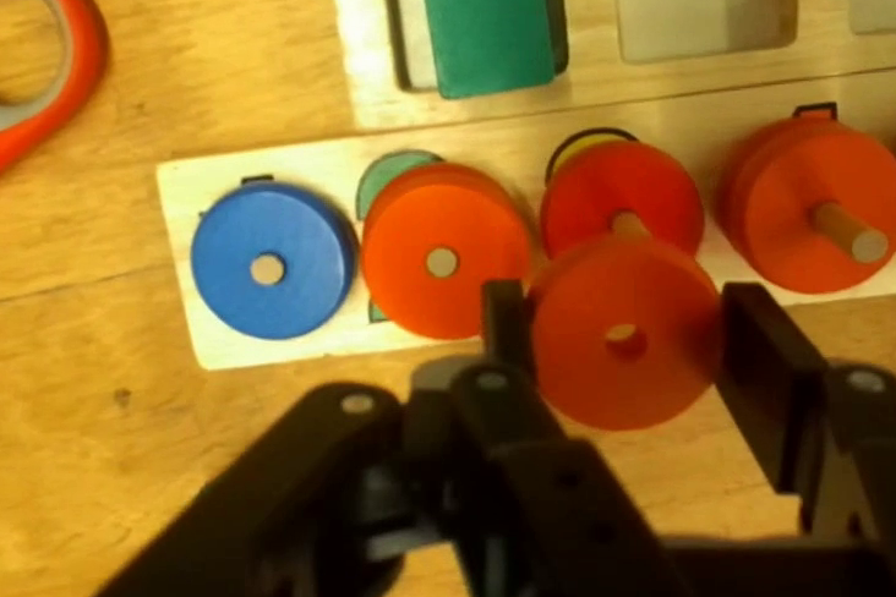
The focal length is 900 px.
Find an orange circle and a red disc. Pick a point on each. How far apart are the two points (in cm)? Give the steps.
Orange circle: at (607, 382), depth ~ 16.2 cm
Red disc: at (619, 186), depth ~ 19.9 cm
Difference across the image ~ 3.8 cm
Depth difference = 19.9 - 16.2 = 3.7 cm
Distance = sqrt(difference across the image**2 + depth difference**2) = sqrt(3.8**2 + 3.7**2) = 5.3 cm
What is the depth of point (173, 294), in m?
0.23
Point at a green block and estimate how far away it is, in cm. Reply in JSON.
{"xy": [485, 9], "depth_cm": 17.9}
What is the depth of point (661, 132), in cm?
20.7
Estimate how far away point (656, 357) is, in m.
0.16
